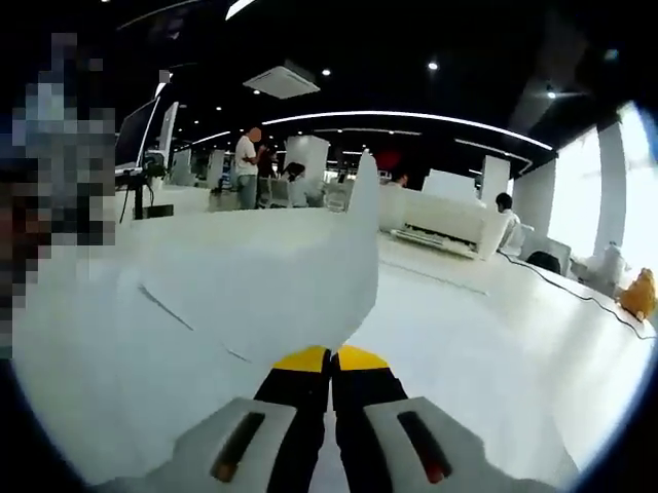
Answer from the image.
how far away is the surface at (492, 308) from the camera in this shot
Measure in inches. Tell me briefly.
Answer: 9.0 inches or so.
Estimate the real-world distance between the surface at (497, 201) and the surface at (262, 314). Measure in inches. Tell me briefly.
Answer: 116.4 inches or so.
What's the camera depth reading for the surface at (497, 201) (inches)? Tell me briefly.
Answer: Depth: 81.5 inches.
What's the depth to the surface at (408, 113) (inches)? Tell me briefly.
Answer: Roughly 128.9 inches.
